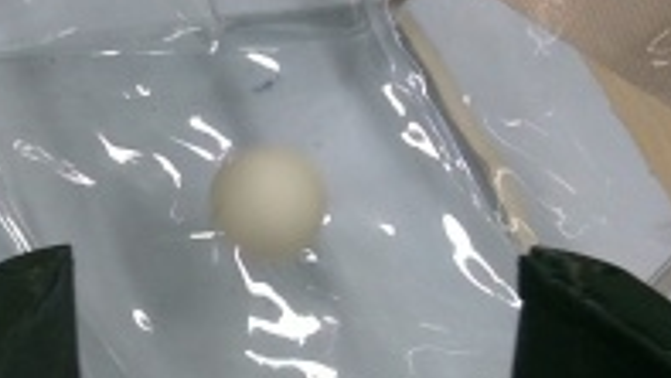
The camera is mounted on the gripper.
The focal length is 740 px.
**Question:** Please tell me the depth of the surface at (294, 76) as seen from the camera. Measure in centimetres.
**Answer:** 35.0 centimetres from the camera.

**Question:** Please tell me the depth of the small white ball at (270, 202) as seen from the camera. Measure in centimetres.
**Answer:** 31.4 centimetres from the camera.

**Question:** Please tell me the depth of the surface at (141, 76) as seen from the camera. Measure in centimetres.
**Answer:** 32.0 centimetres from the camera.

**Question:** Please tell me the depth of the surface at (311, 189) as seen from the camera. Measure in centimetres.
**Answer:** 32.5 centimetres from the camera.

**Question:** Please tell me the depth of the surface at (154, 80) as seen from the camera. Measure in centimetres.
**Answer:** 32.2 centimetres from the camera.

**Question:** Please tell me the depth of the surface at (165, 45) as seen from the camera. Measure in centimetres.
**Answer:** 33.1 centimetres from the camera.

